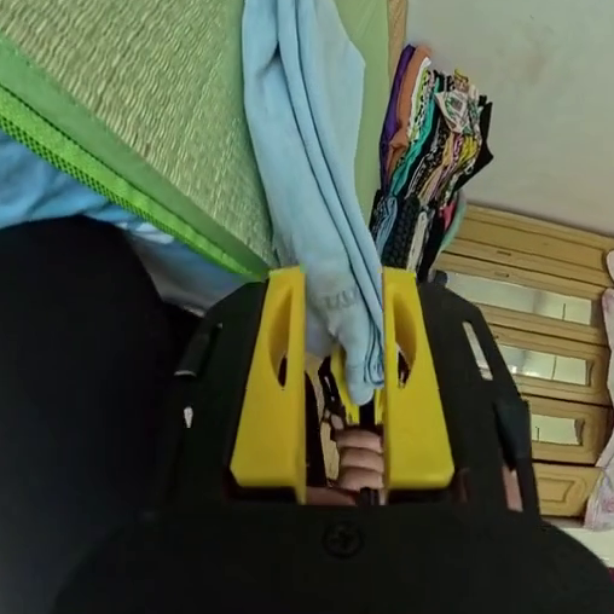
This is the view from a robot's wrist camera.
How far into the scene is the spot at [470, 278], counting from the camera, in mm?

Around 2249 mm.

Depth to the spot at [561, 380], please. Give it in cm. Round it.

About 197 cm.

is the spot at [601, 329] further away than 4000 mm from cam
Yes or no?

No

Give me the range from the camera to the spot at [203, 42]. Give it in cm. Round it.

Somewhere near 21 cm.

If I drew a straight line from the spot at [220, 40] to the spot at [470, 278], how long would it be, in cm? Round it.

It's about 238 cm.

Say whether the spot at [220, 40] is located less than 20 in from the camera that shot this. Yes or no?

Yes

